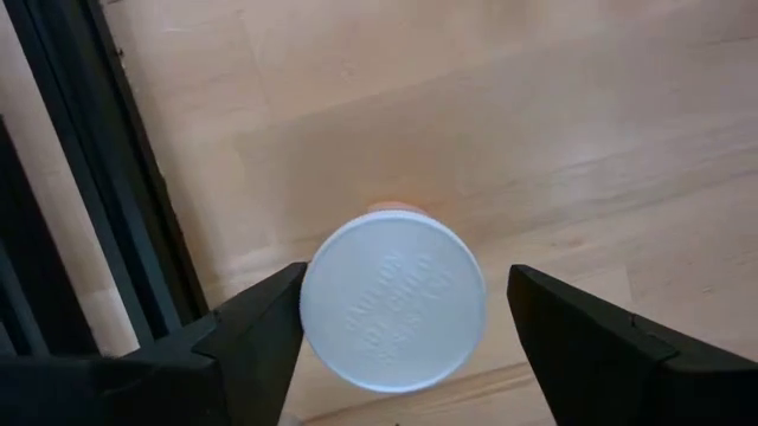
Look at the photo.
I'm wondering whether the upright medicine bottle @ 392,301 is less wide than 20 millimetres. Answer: no
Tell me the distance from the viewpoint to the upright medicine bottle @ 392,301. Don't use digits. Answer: ninety millimetres
